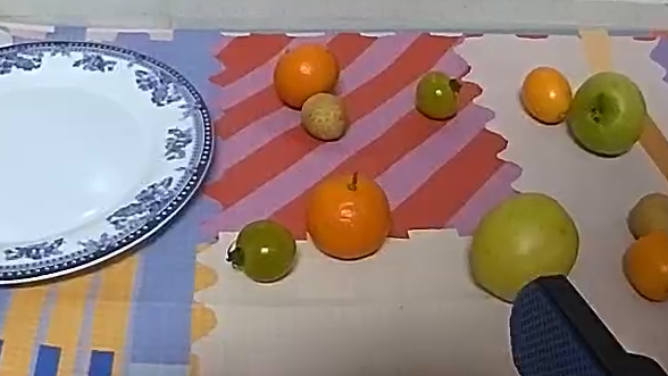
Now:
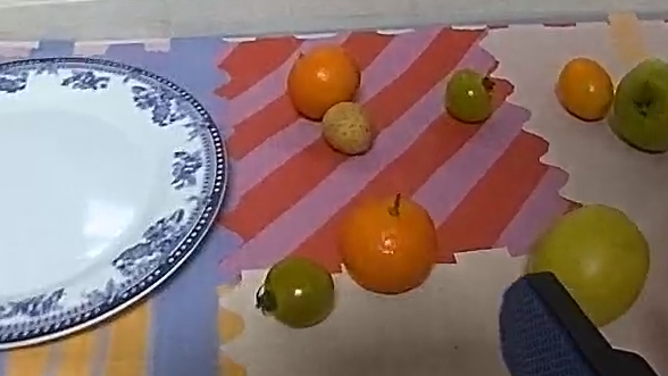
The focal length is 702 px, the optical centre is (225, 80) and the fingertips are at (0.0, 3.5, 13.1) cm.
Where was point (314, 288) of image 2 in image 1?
[278, 249]
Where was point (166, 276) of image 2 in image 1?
[152, 232]
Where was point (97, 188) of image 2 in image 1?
[97, 156]
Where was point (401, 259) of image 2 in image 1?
[357, 229]
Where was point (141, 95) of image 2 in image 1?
[143, 79]
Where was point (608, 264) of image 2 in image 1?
[539, 244]
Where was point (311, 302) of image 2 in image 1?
[276, 261]
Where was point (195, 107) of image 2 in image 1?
[190, 91]
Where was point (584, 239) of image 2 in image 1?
[520, 220]
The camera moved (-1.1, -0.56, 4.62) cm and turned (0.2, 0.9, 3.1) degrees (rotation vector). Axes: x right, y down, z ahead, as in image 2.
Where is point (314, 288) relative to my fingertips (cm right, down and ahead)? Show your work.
Same point in image 1: (278, 249)
Lens distortion: too large to triangulate
Depth by eye ≈ 26.6 cm
Right of the camera ≈ 3.5 cm
Down from the camera ≈ 8.2 cm
Offset = (right, down, depth) − fingertips = (3.5, 8.2, 26.6) − (0.0, 3.5, 13.1) = (3.5, 4.7, 13.5) cm
If I closed now, would that point be between the fingertips? no
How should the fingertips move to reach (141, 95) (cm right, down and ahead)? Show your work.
Same point in image 1: (143, 79)
Lens distortion: small
With the camera's turn undone = (143, 79) rotated by (-0.2, -0.9, -3.1) degrees = (132, 86)
Shift in x = 132 − 141 = -9 px, too small to triangulate
Depth by eye ≈ 37.7 cm
Right of the camera = (x − centre x) × depth / focal length = (141 − 225) × 37.7 / 702 = -4.5 cm
Down from the camera = (y − centre y) × depth / focal length = (95 − 80) × 37.7 / 702 = 0.8 cm
Offset = (right, down, depth) − fingertips = (-4.5, 0.8, 37.7) − (0.0, 3.5, 13.1) = (-4.5, -2.7, 24.6) cm
If I closed now, would that point be between the fingertips? no
